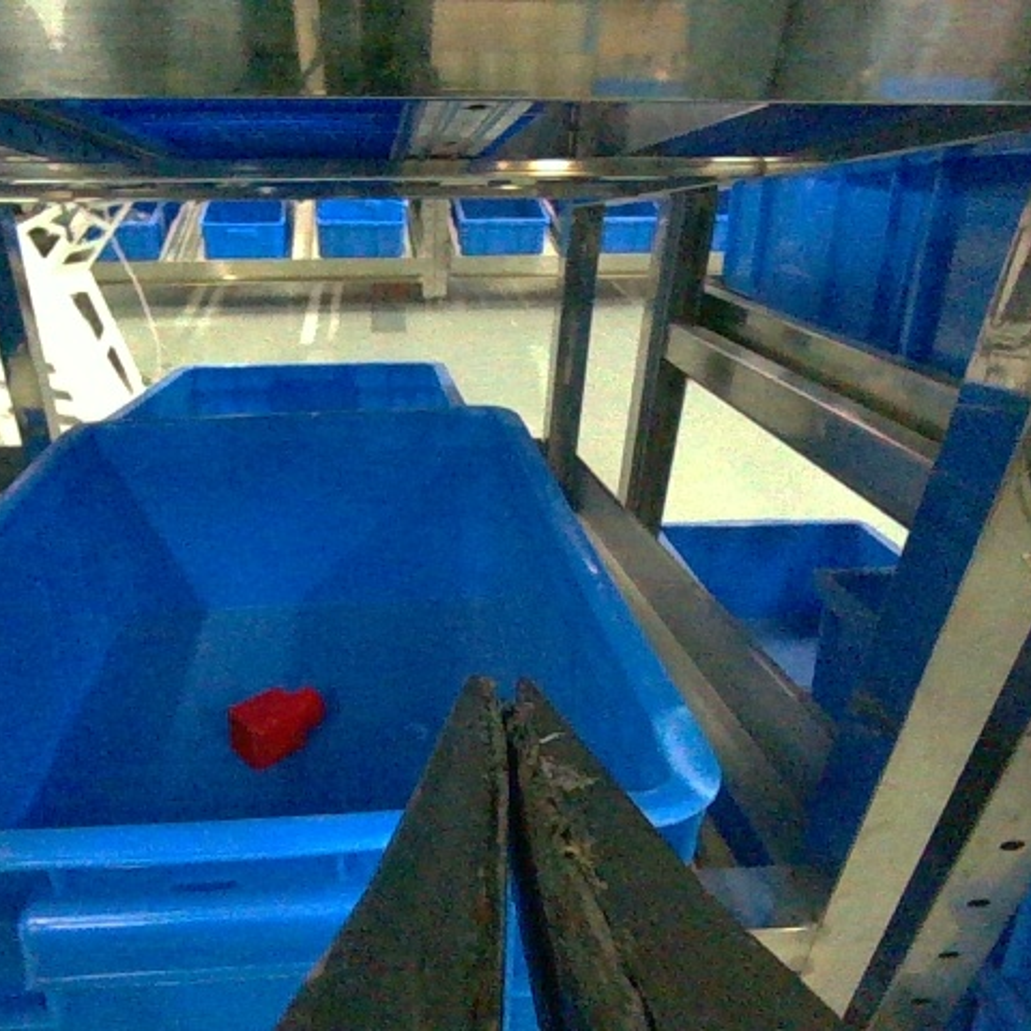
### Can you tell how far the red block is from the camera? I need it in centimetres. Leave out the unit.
52.6

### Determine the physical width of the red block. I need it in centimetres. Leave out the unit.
4.3

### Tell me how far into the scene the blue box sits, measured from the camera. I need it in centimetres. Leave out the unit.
31.5

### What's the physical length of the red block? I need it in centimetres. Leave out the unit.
6.4

